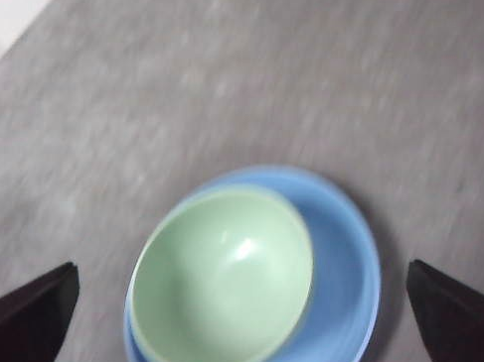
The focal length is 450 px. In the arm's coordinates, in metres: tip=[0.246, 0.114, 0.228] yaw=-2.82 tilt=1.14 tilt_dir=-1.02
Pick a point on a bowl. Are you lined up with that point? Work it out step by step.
Bowl: pixel (222, 280)
Spot straight below the gripper: below the image
Error right in the image: about -0.109 m
Error up in the image: about 0.108 m
Image right, in the arm's axes = (cos(yaw), sin(yaw)) = (cos(-2.82), sin(-2.82)) = (-0.949, -0.316)
Image up, in the arm's axes = (-sin(yaw), cos(yaw)) = (0.316, -0.949)
Move = error right * image right + error up * image up = -0.109 * (-0.949, -0.316) + 0.108 * (0.316, -0.949) = (0.138, -0.068) m
Goal = tip + move = (0.246, 0.114) + (0.138, -0.068) = (0.384, 0.046) m
Length of the move = sqrt(0.138^2 + (-0.068)^2) = 0.154 m
Lined up (within 0.02 m)? 0.154 >= 0.02, so no
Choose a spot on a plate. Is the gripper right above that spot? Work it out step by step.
Plate: pixel (345, 269)
Spot straight below the gripper: below the image
Error right in the image: about -0.014 m
Error up in the image: about 0.102 m
Image right, in the arm's axes = (cos(yaw), sin(yaw)) = (cos(-2.82), sin(-2.82)) = (-0.949, -0.316)
Image up, in the arm's axes = (-sin(yaw), cos(yaw)) = (0.316, -0.949)
Move = error right * image right + error up * image up = -0.014 * (-0.949, -0.316) + 0.102 * (0.316, -0.949) = (0.046, -0.092) m
Goal = tip + move = (0.246, 0.114) + (0.046, -0.092) = (0.292, 0.022) m
Length of the move = sqrt(0.046^2 + (-0.092)^2) = 0.103 m
Lined up (within 0.02 m)? 0.103 >= 0.02, so no
